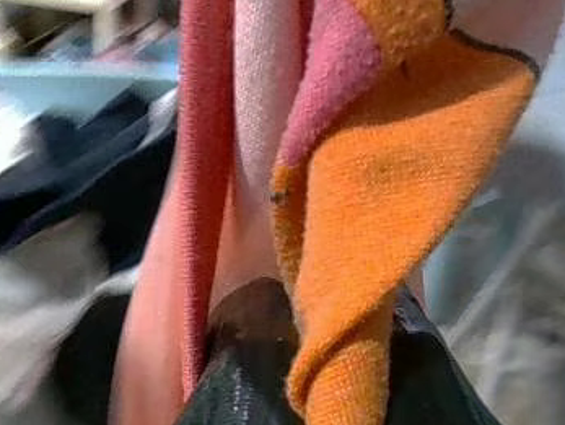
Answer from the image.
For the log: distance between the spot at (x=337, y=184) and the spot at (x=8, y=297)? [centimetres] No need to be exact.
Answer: Approximately 39 centimetres.
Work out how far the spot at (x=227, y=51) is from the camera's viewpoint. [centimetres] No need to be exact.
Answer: Approximately 7 centimetres.
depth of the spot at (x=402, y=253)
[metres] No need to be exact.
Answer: Approximately 0.06 metres.
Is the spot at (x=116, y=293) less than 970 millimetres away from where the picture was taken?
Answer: Yes.
